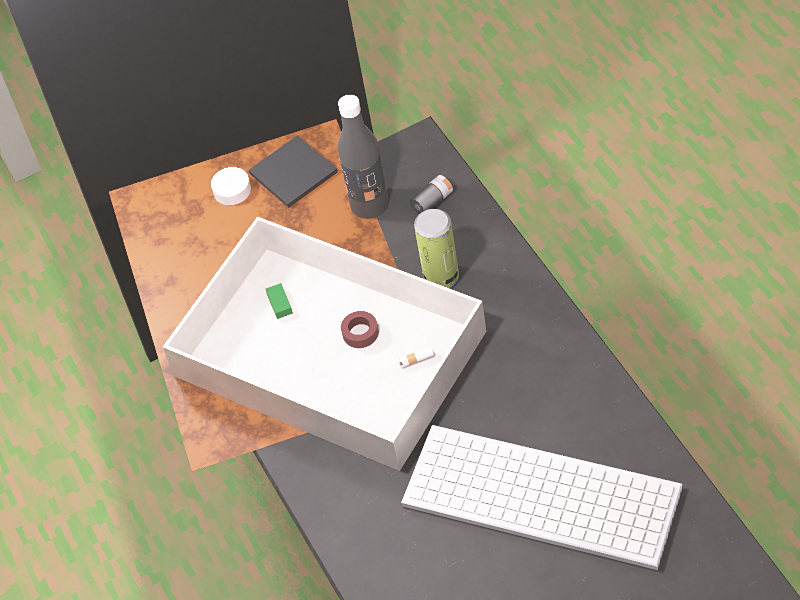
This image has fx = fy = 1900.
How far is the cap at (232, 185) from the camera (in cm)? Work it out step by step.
Actual size ≈ 5.6 cm
Edges: (213, 191), (248, 181)
Size in pixels = sqrt((248 - 213)^2 + (191 - 181)^2) = 36 px
Depth = focal length * actual size / size in pixels = 1900 * 5.6 / 36 = 295.6 cm
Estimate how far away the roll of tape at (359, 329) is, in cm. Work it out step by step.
Actual size ≈ 5.4 cm
Edges: (341, 329), (378, 329)
Size in pixels = 378 - 341 = 37 px
Depth = focal length * actual size / size in pixels = 1900 * 5.4 / 37 = 277.3 cm
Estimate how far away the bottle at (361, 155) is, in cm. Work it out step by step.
Actual size ≈ 5.9 cm
Edges: (340, 160), (379, 152)
Size in pixels = sqrt((379 - 340)^2 + (160 - 152)^2) = 40 px
Depth = focal length * actual size / size in pixels = 1900 * 5.9 / 40 = 280.2 cm
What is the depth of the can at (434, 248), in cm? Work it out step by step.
Actual size ≈ 5.2 cm
Edges: (419, 251), (454, 246)
Size in pixels = sqrt((454 - 419)^2 + (251 - 246)^2) = 35 px
Depth = focal length * actual size / size in pixels = 1900 * 5.2 / 35 = 282.3 cm
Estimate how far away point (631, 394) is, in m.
2.67
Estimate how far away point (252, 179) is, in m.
2.98
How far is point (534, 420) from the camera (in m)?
2.66
